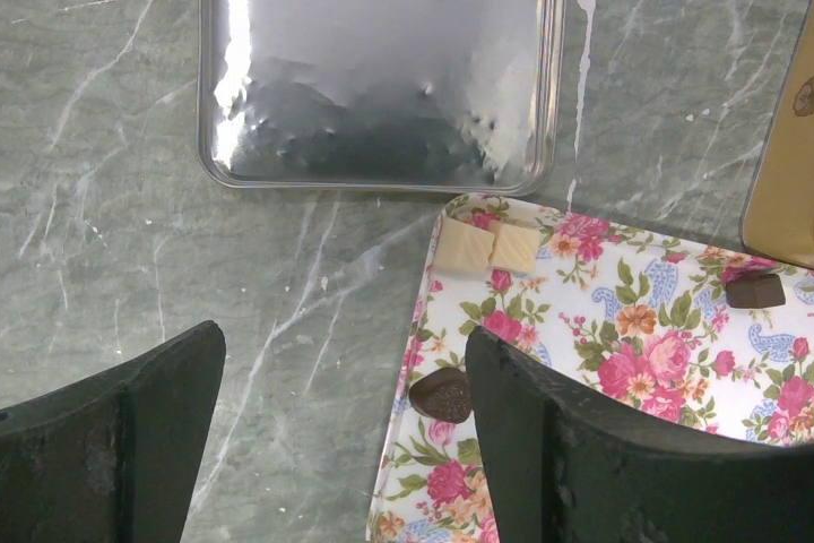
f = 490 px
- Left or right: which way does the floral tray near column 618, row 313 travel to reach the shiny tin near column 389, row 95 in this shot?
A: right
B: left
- B
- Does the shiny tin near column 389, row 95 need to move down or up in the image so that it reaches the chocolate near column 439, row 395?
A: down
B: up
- A
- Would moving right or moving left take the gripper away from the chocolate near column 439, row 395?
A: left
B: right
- A
